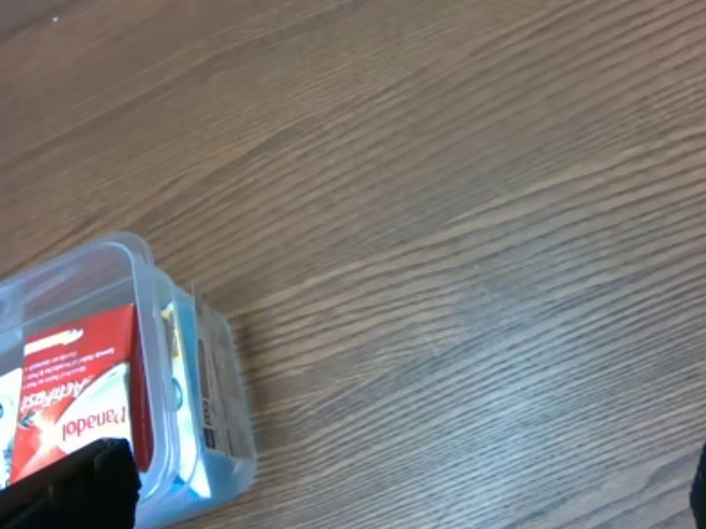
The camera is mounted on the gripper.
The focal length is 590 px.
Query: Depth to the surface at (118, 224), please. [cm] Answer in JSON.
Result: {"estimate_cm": 44.5}
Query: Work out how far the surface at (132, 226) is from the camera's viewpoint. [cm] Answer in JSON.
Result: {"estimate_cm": 43.9}
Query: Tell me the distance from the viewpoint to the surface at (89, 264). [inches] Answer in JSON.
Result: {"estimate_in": 12.2}
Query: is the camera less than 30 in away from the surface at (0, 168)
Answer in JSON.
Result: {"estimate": true}
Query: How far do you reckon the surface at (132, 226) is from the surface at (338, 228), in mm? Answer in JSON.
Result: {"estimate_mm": 162}
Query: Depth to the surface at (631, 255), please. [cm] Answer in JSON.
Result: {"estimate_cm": 30.7}
